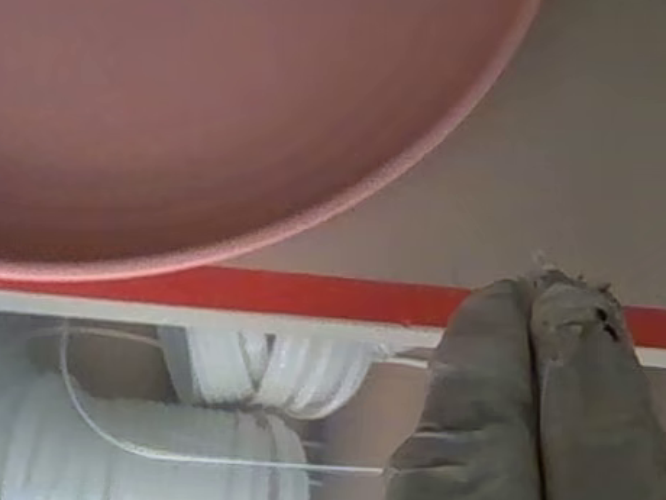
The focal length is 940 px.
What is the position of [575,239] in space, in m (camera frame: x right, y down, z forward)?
(0.056, -0.002, 0.213)

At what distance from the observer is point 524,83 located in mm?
226

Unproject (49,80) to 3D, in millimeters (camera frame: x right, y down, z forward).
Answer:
(-60, -35, 214)

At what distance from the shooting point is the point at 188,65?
218 mm

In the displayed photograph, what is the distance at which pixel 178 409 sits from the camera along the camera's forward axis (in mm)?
407

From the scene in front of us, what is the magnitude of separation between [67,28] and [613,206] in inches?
5.07

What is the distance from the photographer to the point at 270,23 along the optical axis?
0.223m

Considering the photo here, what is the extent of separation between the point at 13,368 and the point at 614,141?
280 mm

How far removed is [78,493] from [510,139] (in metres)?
0.248

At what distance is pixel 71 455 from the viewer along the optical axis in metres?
0.388

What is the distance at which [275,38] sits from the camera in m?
0.221

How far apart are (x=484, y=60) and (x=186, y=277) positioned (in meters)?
0.078

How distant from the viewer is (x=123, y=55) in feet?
0.716

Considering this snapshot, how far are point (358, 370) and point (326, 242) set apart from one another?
220 millimetres

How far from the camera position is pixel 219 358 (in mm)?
409

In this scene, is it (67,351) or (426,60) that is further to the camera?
(67,351)

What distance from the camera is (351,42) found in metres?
0.219

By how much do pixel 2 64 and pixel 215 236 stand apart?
0.069m

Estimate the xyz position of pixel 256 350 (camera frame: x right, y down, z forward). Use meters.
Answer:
(-0.032, 0.044, 0.411)
